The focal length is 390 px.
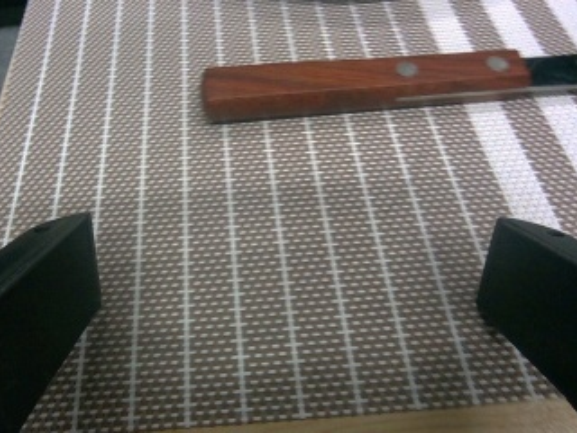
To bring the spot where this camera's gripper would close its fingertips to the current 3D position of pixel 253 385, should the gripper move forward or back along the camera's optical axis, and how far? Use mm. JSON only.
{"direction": "back", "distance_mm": 24}

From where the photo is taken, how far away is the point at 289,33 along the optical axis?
14.2 cm

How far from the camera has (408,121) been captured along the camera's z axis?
125mm

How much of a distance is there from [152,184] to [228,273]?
0.036 metres

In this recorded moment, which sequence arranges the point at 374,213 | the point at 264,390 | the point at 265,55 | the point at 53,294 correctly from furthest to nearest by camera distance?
the point at 265,55
the point at 374,213
the point at 264,390
the point at 53,294

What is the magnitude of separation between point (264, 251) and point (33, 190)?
7.2 cm

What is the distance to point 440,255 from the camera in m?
0.106

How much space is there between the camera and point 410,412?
0.088m

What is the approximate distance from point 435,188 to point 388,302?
37 mm

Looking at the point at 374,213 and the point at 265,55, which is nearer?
the point at 374,213

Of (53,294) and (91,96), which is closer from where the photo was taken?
(53,294)

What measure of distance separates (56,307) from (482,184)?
11.1 cm

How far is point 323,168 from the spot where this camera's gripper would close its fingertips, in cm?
2.3

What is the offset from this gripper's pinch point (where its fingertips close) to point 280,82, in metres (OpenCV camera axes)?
(-0.002, -0.047, 0.003)

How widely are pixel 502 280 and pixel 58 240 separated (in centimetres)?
8.8

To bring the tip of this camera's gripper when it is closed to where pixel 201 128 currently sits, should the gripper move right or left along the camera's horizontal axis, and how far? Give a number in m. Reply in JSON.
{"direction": "left", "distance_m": 0.027}

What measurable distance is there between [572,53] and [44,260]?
17.0 cm

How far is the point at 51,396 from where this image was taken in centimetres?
8.5

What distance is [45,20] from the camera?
5.65 inches

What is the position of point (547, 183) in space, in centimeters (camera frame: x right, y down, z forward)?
(7.3, -0.9, 11.7)

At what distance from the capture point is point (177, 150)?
0.386 feet

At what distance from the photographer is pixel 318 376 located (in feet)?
0.298

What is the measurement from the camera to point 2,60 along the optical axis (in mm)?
1020

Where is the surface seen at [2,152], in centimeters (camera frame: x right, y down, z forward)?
(-9.1, -2.1, 11.6)

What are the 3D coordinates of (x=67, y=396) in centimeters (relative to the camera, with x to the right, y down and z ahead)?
(-5.1, 4.2, 8.6)

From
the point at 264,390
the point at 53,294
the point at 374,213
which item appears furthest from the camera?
the point at 374,213

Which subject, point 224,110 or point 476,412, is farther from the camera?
point 224,110
